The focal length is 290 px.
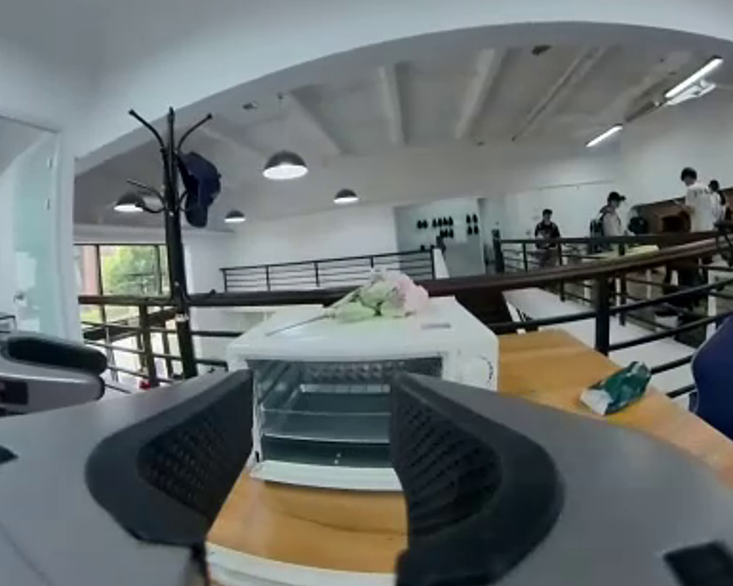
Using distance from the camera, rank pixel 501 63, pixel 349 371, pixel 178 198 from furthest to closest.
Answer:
pixel 501 63
pixel 178 198
pixel 349 371

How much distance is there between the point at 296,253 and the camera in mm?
6840

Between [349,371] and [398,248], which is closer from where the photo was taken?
[349,371]

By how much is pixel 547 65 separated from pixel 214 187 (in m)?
4.46

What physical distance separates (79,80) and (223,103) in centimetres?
164.8

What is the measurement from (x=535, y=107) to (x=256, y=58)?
4.91 metres

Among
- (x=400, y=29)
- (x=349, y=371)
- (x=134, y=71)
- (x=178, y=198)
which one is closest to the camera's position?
(x=349, y=371)

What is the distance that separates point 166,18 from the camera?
116.2cm

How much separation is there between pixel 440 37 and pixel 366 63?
0.40 meters

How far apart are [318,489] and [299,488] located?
3.4cm

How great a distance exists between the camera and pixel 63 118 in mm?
1221

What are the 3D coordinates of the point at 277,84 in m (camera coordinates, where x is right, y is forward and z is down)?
(-0.464, 1.249, -1.130)

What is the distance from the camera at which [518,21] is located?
0.92 m

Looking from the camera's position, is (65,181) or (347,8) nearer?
(347,8)

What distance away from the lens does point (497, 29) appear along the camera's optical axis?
0.97 metres

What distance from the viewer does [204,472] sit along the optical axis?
2.78 inches

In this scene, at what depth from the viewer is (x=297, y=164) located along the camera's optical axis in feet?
9.20

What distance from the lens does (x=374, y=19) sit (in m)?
1.01

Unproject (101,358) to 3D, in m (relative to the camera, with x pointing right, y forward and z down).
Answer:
(-0.247, 0.209, 0.076)

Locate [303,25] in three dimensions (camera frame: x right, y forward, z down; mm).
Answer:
(-282, 1069, -1378)

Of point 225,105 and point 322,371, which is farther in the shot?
point 225,105

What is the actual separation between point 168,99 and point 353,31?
122.1 centimetres

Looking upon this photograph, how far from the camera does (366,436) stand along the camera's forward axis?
18.87 inches
